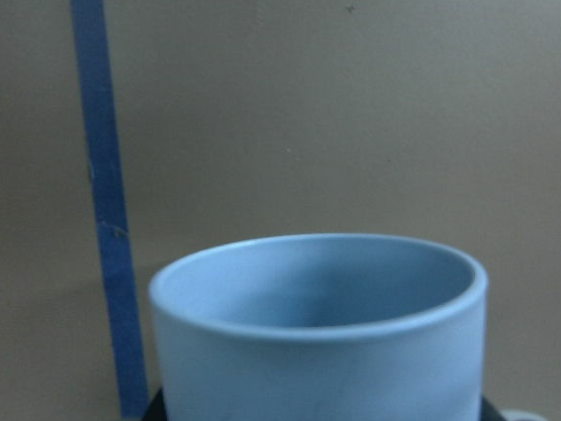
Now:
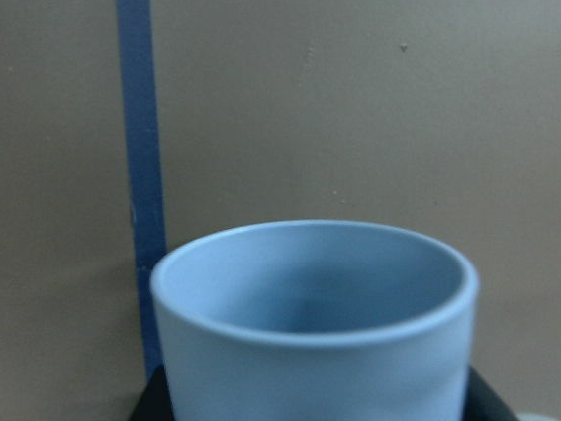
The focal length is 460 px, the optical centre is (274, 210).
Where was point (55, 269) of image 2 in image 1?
[17, 223]
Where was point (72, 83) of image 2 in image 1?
[27, 43]
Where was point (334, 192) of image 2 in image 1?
[288, 149]
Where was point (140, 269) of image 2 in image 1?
[100, 224]
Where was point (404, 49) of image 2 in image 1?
[350, 10]
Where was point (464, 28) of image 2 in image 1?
out of view
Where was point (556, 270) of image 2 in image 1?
[511, 225]
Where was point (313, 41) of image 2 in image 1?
[261, 2]
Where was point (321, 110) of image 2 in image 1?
[271, 69]
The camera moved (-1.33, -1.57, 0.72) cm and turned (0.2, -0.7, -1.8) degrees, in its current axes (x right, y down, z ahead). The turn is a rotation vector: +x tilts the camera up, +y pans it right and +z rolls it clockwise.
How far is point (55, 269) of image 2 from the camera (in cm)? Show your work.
Same point in image 1: (17, 223)
Lens distortion: small
Without the rotation = (17, 223) rotated by (-0.2, 0.7, 1.8) degrees = (24, 217)
Disparity in y = 217 - 269 = -52 px
Pixels from centre = 217 - 210 = 7 px
Depth = (focal length * move down - pixels from centre * move ahead) / disparity = (460 * (-1.57) - 7 * 0.72) / (-52) = (-722.2 - 5.04) / (-52) = -727.24 / (-52) = 14.0 cm
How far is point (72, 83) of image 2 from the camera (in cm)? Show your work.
Same point in image 1: (27, 43)
Lens distortion: small
Without the rotation = (27, 43) rotated by (-0.2, 0.7, 1.8) degrees = (40, 38)
Disparity in y = 38 - 83 = -45 px
Pixels from centre = 38 - 210 = -172 px
Depth = (focal length * move down - pixels from centre * move ahead) / disparity = (460 * (-1.57) - (-172) * 0.72) / (-45) = (-722.2 - (-123.84)) / (-45) = -598.36 / (-45) = 13.3 cm
